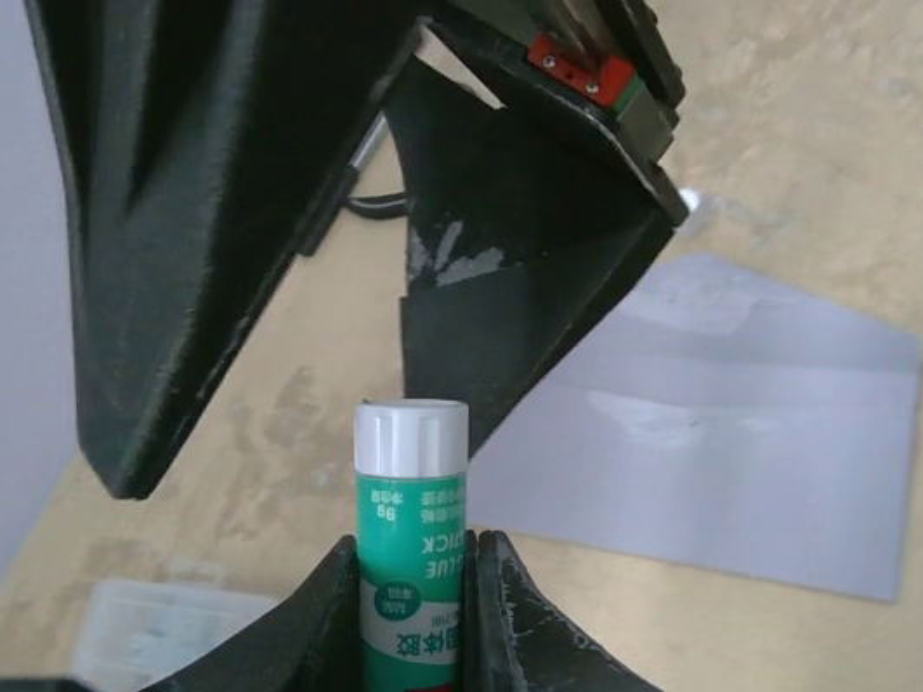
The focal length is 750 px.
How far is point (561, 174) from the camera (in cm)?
16.1
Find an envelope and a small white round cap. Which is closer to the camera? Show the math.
Envelope: at (705, 443), depth ~ 38.1 cm
Small white round cap: at (410, 429), depth ~ 12.0 cm
Compare the depths: 12.0 < 38.1
Answer: small white round cap
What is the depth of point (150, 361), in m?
0.090
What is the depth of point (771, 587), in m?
0.342
